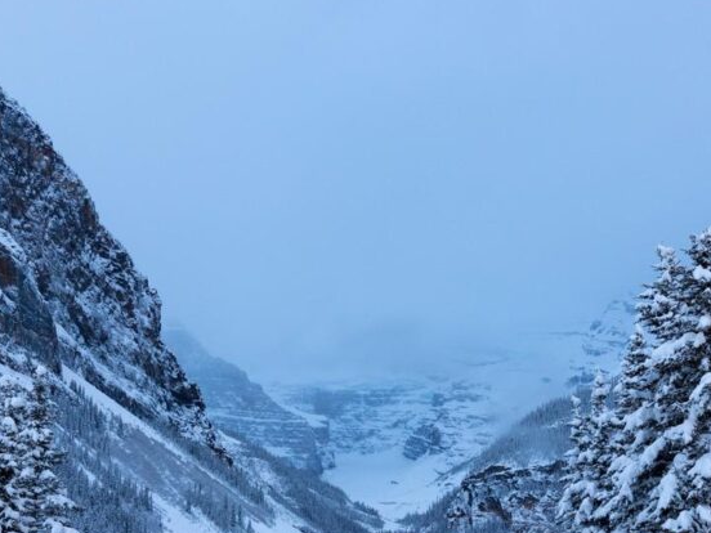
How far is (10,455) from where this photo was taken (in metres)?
34.9

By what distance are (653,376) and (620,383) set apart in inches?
251

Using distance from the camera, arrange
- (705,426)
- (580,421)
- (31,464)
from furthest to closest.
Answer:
(580,421) → (31,464) → (705,426)

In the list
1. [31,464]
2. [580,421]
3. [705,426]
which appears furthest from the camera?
[580,421]

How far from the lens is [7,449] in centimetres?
3526

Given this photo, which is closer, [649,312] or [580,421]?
[649,312]

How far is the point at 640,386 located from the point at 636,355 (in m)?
2.75

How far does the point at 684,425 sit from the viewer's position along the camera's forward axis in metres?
30.3

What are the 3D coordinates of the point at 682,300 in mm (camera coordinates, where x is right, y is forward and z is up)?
(11102, 32235, -1155)

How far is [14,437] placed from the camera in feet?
118

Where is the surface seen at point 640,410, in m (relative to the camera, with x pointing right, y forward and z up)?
(9.99, 33.08, -5.02)

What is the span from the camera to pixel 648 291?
111ft

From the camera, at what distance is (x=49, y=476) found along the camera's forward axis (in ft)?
128

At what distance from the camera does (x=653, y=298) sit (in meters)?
33.4

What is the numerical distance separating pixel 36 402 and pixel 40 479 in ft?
10.1

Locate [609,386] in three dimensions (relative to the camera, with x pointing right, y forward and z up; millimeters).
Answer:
(12542, 46726, -5927)

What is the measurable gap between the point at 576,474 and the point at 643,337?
43.1 feet

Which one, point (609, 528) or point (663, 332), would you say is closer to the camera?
point (663, 332)

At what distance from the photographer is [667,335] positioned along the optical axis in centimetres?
3282

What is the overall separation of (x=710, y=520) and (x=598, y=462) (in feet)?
57.3

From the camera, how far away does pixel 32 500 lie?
121 feet

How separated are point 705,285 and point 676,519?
7909 millimetres

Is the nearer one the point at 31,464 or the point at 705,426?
the point at 705,426
